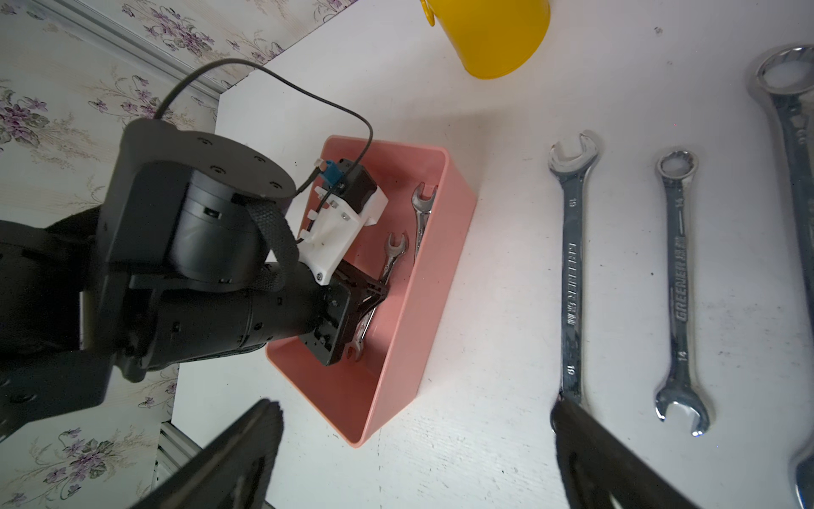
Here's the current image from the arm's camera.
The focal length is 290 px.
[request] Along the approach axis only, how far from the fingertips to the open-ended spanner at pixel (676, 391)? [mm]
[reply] 70 millimetres
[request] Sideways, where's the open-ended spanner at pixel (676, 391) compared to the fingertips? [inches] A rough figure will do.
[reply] right by 7 inches
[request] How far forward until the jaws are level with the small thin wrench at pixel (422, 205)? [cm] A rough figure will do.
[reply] 24 centimetres
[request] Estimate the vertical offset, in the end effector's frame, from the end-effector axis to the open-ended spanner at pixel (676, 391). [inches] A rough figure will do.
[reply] down by 3 inches
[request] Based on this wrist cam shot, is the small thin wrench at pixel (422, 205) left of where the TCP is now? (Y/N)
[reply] N
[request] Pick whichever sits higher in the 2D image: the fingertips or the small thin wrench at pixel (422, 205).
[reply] the small thin wrench at pixel (422, 205)
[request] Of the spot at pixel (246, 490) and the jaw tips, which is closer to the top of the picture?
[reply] the jaw tips
